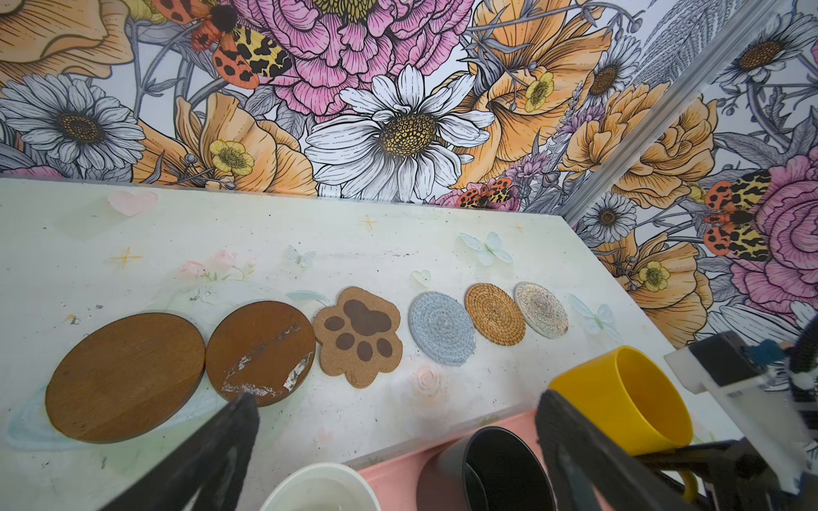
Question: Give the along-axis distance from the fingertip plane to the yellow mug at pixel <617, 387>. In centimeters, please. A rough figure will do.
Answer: About 11 centimeters

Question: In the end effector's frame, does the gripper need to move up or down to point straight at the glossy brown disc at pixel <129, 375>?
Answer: Down

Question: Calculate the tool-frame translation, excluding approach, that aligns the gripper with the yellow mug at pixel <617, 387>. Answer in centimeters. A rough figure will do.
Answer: 20 centimeters right, then 13 centimeters down

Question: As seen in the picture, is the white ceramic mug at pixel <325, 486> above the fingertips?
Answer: No

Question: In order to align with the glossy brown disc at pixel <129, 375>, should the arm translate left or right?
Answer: Left

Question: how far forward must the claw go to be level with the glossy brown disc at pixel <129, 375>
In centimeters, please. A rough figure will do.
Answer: About 13 centimeters

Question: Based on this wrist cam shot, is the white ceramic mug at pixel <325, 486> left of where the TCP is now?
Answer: Yes

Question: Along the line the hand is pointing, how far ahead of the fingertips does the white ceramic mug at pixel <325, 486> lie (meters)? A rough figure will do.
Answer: About 0.05 meters

